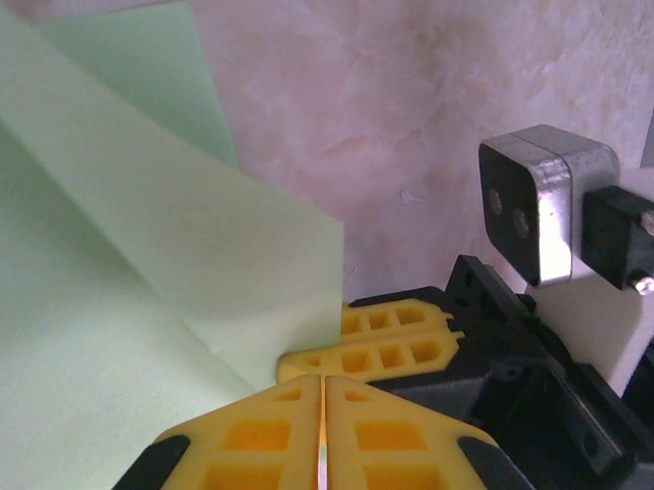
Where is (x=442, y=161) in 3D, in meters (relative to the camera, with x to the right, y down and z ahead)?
(0.062, -0.044, 0.201)

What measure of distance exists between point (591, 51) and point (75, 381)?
374 millimetres

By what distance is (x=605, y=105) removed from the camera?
0.342 m

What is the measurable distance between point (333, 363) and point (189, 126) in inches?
3.46

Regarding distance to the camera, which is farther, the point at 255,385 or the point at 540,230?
the point at 255,385

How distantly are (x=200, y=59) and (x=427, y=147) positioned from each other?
0.115 metres

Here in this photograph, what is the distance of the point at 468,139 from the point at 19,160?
0.194 m

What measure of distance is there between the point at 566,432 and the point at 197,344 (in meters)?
0.120

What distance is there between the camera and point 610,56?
12.72 inches

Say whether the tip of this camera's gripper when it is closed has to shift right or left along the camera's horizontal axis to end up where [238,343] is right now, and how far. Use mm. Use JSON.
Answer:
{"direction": "left", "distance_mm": 29}

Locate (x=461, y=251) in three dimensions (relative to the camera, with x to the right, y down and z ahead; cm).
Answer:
(8.2, 0.2, 23.4)

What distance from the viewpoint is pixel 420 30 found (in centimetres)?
16.8

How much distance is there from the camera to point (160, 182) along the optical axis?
0.109m

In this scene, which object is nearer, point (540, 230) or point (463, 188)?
point (540, 230)

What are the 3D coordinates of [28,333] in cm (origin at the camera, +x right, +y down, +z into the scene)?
(-7.3, 2.1, 10.0)

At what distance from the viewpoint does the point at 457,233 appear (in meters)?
0.226

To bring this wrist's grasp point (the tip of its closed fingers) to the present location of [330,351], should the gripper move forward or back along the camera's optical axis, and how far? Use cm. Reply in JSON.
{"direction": "forward", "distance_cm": 4.7}

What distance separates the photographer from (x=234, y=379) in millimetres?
146

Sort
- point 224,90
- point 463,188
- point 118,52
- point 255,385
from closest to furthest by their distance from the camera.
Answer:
point 118,52, point 224,90, point 255,385, point 463,188

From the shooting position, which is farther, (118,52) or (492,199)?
(492,199)

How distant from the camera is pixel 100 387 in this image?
4.52 inches

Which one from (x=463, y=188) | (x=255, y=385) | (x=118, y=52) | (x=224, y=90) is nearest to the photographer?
(x=118, y=52)

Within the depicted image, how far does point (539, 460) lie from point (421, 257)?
10.4 cm

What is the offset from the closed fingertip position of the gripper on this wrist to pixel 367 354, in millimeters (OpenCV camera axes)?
(15, 2, 44)

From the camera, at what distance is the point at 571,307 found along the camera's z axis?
137mm

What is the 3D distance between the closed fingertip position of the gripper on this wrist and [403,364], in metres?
0.047

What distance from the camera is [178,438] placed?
6.3 centimetres
